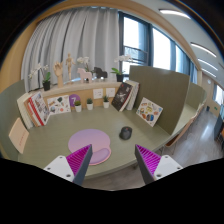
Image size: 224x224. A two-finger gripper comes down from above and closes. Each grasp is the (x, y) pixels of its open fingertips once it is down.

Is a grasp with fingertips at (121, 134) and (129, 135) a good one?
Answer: No

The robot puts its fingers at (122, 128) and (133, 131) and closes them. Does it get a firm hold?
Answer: Yes

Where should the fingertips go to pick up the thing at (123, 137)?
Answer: [[119, 131], [132, 136]]

